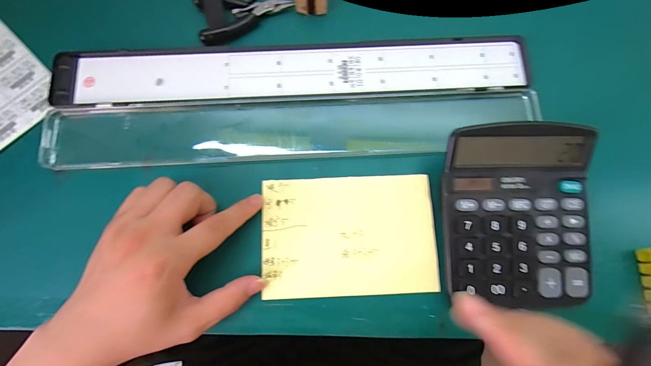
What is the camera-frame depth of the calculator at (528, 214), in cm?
22.9
